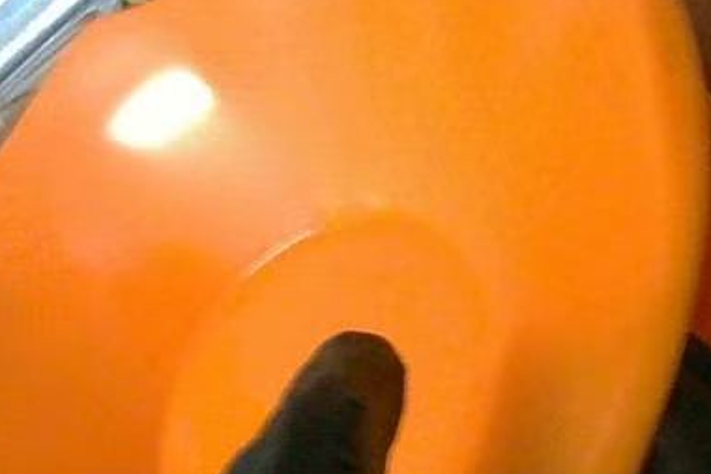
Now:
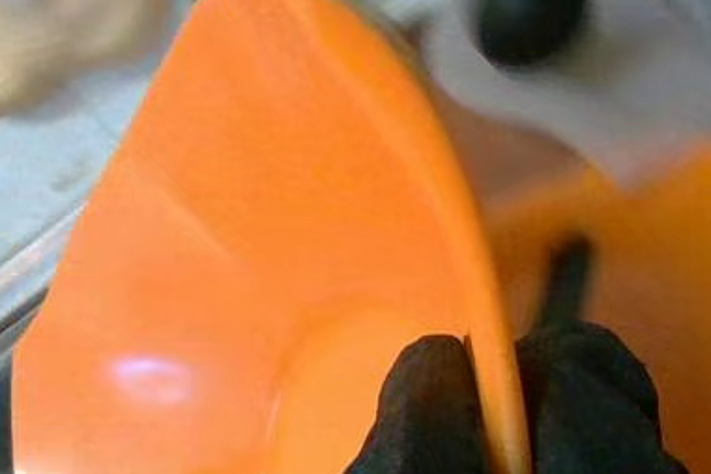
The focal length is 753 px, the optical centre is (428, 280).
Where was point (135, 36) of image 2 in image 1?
out of view
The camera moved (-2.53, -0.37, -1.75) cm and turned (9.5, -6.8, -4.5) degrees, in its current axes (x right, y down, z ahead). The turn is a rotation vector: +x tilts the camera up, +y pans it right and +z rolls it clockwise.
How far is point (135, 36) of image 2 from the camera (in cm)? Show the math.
Same point in image 1: out of view, so can't triangulate
Estimated depth ≈ 49.7 cm
